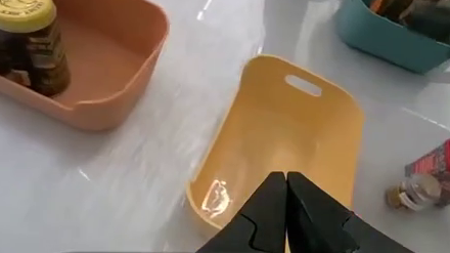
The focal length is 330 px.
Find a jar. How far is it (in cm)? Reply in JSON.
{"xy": [17, 5], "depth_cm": 26.2}
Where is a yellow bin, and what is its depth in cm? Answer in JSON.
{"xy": [290, 131], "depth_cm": 42.4}
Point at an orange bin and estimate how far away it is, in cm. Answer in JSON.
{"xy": [114, 24], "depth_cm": 38.2}
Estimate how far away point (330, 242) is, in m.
0.062
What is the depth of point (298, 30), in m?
0.536
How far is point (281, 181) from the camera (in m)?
0.095
